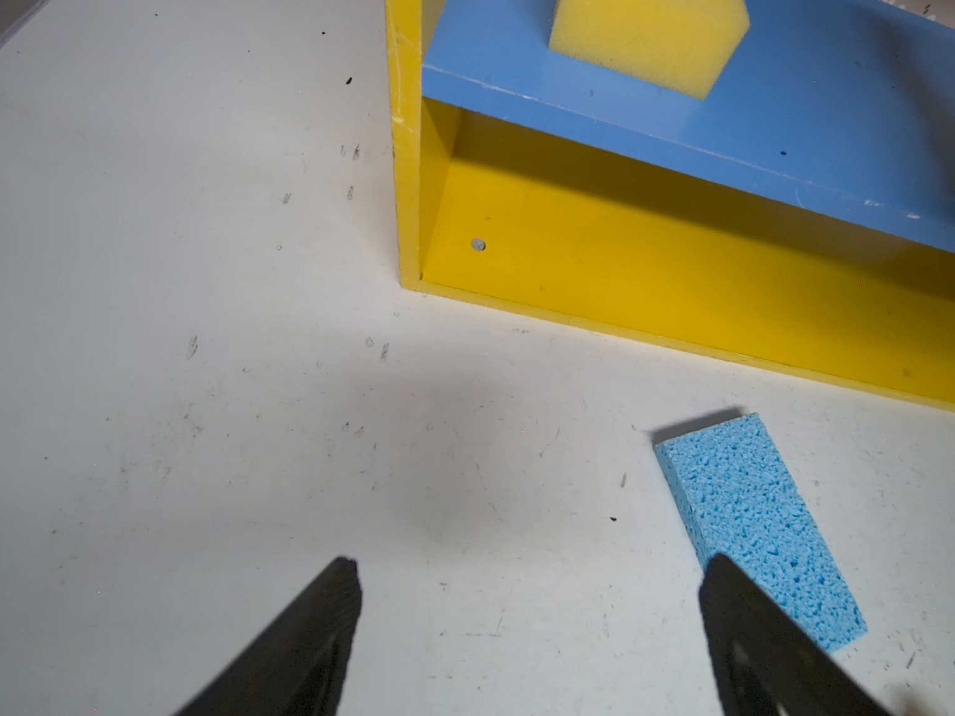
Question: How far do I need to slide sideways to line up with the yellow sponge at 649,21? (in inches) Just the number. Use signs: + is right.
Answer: +1.8

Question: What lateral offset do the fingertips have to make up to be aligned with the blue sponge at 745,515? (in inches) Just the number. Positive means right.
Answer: +4.9

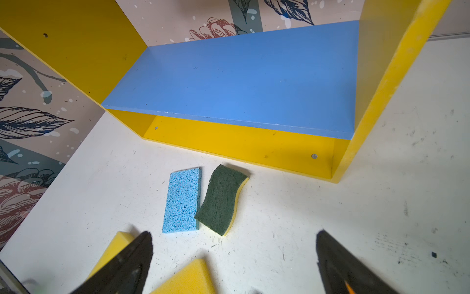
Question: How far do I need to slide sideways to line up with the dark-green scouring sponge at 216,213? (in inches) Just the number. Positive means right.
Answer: -1.4

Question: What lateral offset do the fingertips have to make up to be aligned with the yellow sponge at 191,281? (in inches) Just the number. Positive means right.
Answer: -2.7

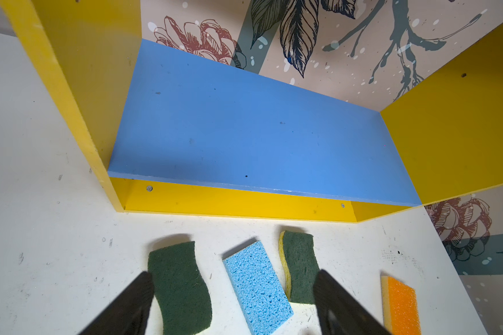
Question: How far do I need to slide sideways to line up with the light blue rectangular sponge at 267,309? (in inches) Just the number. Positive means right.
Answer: +2.2

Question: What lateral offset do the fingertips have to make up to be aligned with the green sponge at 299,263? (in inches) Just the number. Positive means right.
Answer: +4.8

